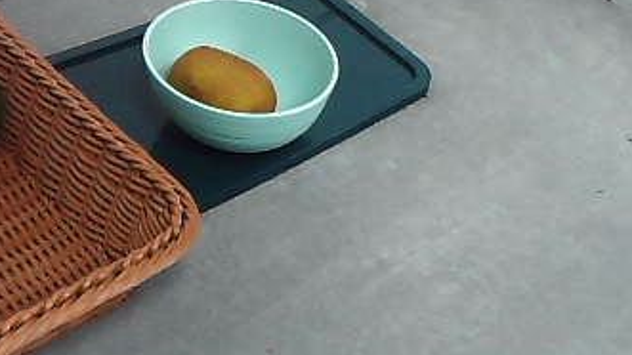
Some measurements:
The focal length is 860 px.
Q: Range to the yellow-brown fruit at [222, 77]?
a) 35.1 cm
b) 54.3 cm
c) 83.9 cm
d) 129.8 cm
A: b
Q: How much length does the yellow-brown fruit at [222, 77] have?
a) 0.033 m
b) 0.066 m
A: b
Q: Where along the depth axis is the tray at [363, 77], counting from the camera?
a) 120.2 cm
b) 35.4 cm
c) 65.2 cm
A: c
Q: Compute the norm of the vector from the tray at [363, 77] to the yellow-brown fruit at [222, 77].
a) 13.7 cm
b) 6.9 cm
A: a
